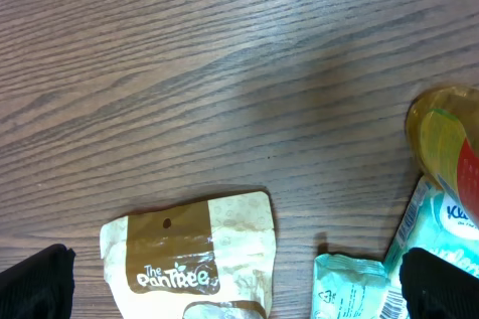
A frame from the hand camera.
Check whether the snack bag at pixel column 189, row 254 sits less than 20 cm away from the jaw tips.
Yes
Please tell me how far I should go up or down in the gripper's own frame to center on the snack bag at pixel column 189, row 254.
Down 9.6 cm
